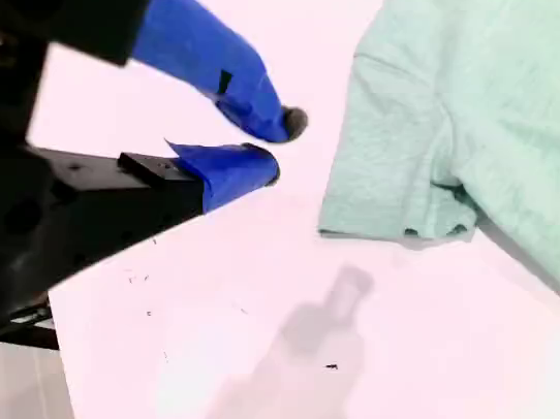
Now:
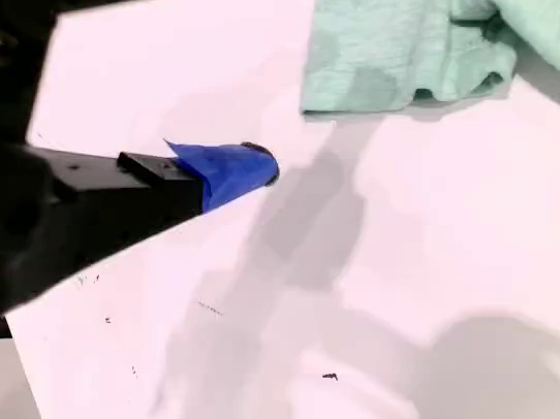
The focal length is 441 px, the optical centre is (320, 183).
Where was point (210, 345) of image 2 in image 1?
[229, 334]
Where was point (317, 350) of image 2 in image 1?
[320, 341]
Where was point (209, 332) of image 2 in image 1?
[230, 324]
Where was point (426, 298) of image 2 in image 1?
[411, 305]
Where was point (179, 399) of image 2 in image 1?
[194, 379]
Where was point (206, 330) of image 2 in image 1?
[228, 322]
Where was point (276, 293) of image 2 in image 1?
[292, 295]
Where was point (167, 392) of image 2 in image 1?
[185, 373]
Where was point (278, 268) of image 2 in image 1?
[297, 275]
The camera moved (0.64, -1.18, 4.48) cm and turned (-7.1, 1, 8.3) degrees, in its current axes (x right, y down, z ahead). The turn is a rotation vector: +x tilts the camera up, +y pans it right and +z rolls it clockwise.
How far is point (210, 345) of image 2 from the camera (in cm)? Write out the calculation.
Same point in image 1: (229, 334)
Lens distortion: too large to triangulate
Depth ≈ 17.5 cm
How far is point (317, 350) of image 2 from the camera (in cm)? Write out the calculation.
Same point in image 1: (320, 341)
Lens distortion: too large to triangulate
Depth ≈ 14.4 cm
